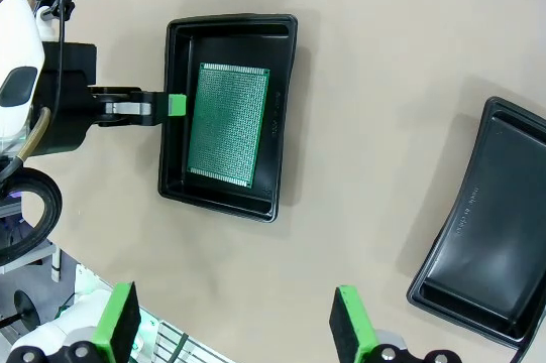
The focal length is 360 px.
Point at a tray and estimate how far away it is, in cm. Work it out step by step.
Pixel: (240, 40)
Endpoints: (213, 208), (233, 15)
Size in the image = √((233 - 213)² + (208 - 15)²) = 194 px
Real size ≈ 19.2 cm
Distance = focal length · real size / size in the image = 360 · 19.2 / 194 = 35.6 cm
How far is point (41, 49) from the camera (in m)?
0.18
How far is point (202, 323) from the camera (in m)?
0.43
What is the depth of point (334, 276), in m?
0.34
